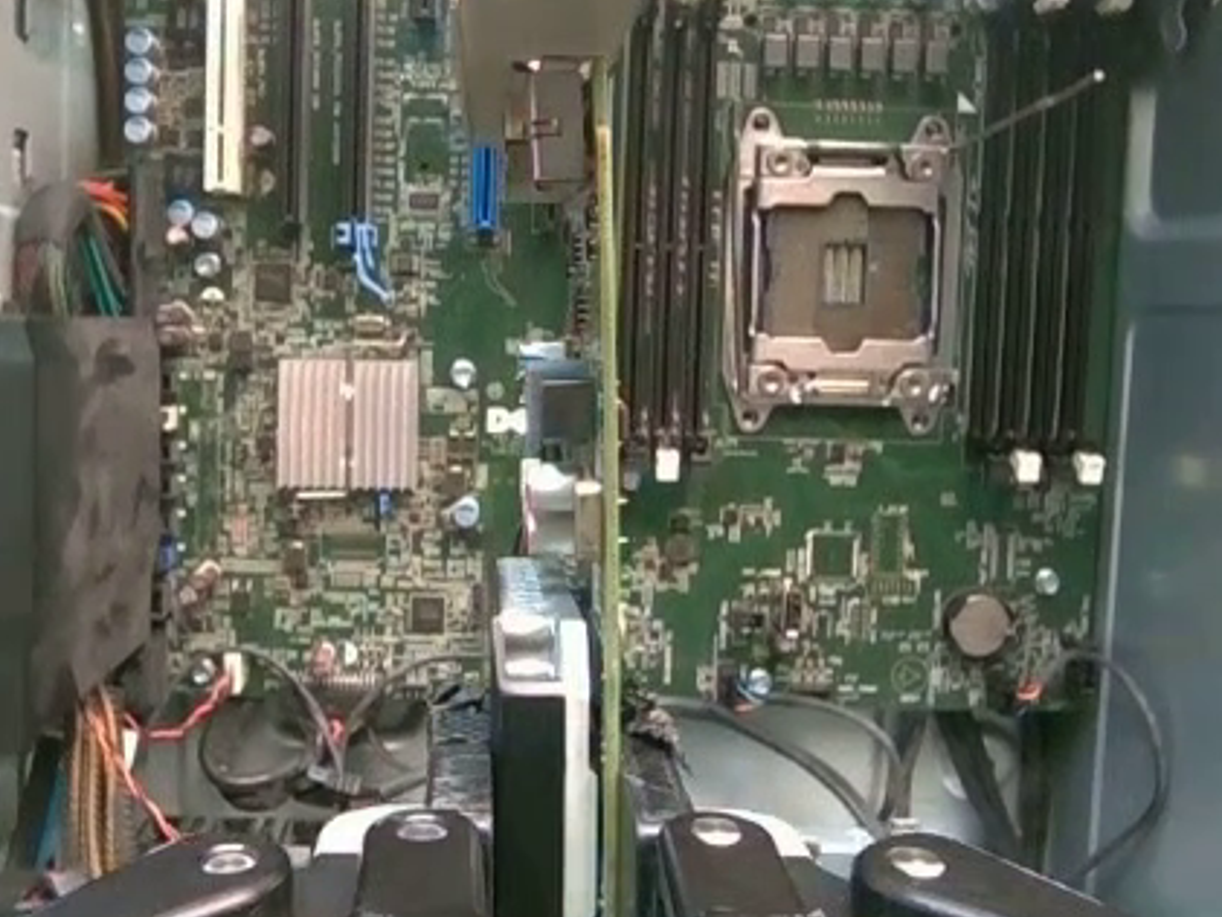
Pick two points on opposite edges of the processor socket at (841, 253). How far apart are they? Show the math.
Real size ≈ 8.3 cm
Edges: (841, 143), (841, 404)
Size in the image = 404 - 143 = 261 px
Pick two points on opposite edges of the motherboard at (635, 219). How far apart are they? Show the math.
Real size ≈ 30.7 cm
Edges: (155, 205), (1112, 233)
Size in the image = sqrt((1112 - 155)^2 + (233 - 205)^2) = 957 px
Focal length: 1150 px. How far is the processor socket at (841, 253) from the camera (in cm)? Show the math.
Depth = focal length * real size / size in the image = 1150 * 8.3 / 261 = 36.6 cm
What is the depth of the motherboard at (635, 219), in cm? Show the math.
Depth = focal length * real size / size in the image = 1150 * 30.7 / 957 = 36.9 cm
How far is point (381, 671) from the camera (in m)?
0.374
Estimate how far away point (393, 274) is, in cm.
36.4
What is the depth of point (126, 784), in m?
0.287
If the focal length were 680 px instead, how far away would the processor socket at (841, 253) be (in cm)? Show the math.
Depth = focal length * real size / size in the image = 680 * 8.3 / 261 = 21.6 cm
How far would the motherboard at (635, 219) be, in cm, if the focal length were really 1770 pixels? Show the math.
Depth = focal length * real size / size in the image = 1770 * 30.7 / 957 = 56.8 cm
